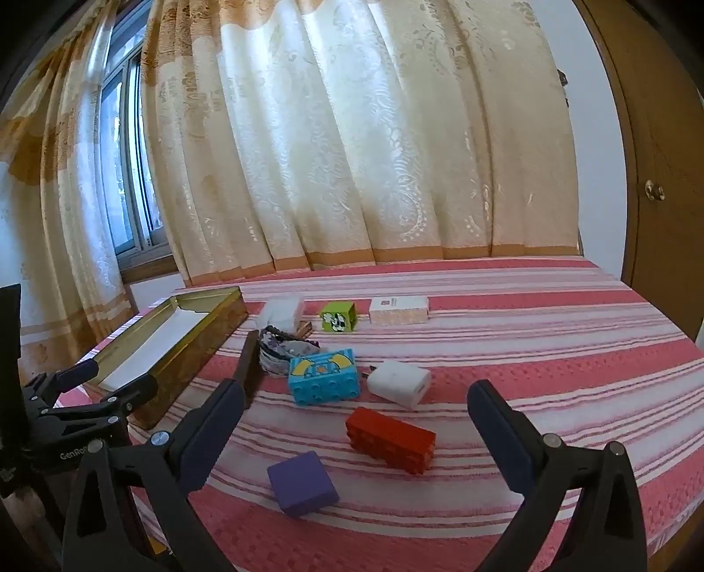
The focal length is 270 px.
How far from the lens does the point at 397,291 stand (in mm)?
456

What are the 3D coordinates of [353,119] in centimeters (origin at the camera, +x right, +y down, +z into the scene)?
(-0.3, -38.0, 46.4)

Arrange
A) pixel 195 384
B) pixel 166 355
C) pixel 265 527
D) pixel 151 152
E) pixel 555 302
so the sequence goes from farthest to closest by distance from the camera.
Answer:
pixel 151 152
pixel 555 302
pixel 195 384
pixel 166 355
pixel 265 527

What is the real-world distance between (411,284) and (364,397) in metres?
0.276

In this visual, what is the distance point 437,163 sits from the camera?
0.483 metres

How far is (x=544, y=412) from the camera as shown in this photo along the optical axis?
177 mm

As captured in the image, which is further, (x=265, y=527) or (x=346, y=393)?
(x=346, y=393)

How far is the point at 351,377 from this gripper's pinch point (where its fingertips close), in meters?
0.109

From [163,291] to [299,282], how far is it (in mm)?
642

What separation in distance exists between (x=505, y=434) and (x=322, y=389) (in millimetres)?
187

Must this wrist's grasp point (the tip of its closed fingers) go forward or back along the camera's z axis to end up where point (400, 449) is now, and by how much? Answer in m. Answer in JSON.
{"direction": "forward", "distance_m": 0.027}

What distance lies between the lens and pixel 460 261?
0.547 meters

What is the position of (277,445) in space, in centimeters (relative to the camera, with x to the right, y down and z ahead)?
(-6.5, 12.0, 20.0)

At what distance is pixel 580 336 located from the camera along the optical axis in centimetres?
24.8

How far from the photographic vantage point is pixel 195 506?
0.453 feet

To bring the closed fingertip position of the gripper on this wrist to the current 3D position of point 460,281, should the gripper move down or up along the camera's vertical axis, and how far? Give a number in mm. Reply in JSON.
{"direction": "up", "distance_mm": 76}

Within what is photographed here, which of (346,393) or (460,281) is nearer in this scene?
(346,393)

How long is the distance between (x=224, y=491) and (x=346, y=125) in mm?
613

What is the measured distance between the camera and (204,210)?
1.928ft

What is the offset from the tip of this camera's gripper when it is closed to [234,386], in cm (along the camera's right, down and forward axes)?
(-4.8, -0.4, -3.4)

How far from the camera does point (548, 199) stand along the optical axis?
448 millimetres

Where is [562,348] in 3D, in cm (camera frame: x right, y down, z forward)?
(23.7, 5.2, 24.1)

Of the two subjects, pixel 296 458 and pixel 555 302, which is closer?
pixel 296 458

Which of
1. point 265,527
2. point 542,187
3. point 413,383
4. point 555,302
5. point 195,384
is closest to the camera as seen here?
point 265,527

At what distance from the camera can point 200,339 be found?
32.2 centimetres

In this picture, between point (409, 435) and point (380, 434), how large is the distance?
2.0 centimetres

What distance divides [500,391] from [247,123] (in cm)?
65.6
